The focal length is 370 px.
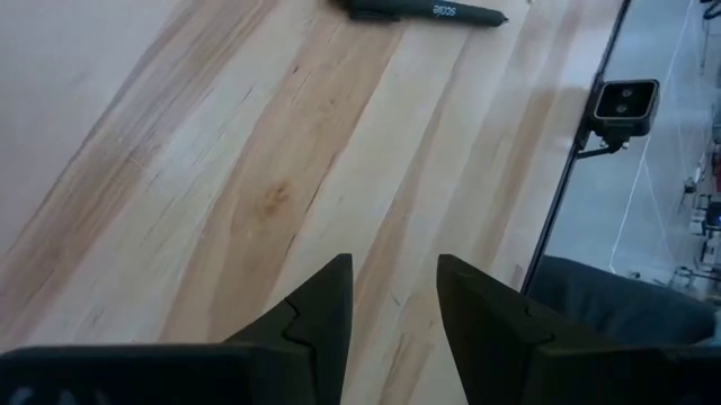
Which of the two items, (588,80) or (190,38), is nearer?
(190,38)

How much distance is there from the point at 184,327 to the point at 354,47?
0.469 ft

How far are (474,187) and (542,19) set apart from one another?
5.90 inches

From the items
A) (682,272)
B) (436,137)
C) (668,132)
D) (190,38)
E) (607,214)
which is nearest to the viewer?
(190,38)

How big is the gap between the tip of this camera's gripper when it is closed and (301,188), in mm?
73

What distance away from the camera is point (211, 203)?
0.463ft

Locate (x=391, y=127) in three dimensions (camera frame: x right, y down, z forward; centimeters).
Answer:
(1.5, -4.2, 19.6)

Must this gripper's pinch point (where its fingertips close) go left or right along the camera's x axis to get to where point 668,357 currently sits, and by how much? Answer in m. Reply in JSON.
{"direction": "right", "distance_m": 0.020}

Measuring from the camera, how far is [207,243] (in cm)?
14.3

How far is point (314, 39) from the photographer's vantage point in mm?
159

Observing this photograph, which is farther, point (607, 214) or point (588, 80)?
point (607, 214)

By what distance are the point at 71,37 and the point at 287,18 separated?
0.075m

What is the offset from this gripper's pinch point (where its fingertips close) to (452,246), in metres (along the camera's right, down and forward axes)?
(0.050, 0.009, 0.138)

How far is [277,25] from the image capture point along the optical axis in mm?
147

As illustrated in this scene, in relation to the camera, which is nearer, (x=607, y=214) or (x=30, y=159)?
(x=30, y=159)

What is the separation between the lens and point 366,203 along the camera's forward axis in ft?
0.632

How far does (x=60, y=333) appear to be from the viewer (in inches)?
4.59

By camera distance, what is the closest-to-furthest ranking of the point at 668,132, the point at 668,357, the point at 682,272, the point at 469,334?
1. the point at 668,357
2. the point at 469,334
3. the point at 668,132
4. the point at 682,272

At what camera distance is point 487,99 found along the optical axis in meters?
0.250

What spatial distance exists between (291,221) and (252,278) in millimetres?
30

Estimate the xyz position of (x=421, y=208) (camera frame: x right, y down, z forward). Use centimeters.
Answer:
(3.5, 0.2, 22.2)

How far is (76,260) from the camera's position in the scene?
0.382 ft

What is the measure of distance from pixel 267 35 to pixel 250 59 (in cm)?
1.3

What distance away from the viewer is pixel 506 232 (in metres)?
0.293

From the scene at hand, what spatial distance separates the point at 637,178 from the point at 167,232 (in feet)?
12.152

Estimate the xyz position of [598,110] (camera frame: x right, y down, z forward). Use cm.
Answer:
(22.7, -9.2, 34.9)

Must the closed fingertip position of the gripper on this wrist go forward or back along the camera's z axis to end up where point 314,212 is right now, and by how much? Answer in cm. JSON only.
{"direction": "forward", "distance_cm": 6.3}
